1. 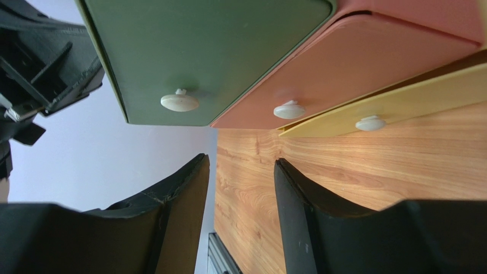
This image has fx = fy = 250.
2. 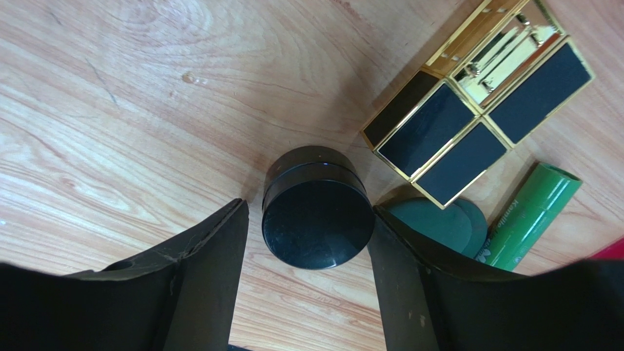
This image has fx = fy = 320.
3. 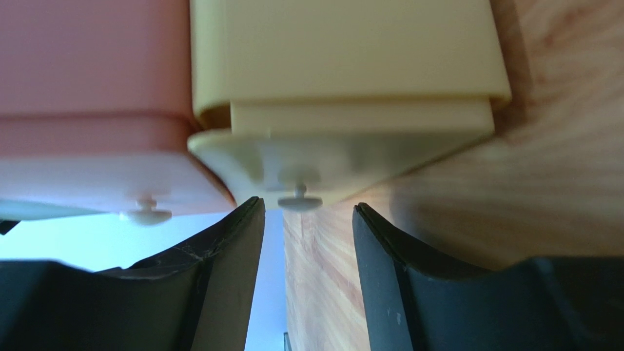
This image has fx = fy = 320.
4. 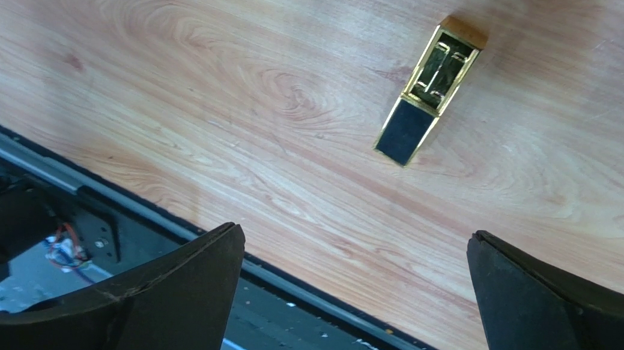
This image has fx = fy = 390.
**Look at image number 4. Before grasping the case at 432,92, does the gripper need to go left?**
No.

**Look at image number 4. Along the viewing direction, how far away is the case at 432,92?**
0.185m.

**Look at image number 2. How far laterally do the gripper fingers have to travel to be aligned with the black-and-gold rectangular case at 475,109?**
Right by 0.063m.

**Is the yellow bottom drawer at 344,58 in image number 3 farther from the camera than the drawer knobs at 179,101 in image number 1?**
No.

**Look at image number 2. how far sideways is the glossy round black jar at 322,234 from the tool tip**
Right by 0.006m.

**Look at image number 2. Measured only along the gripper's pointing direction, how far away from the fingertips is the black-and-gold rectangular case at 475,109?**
0.011m.

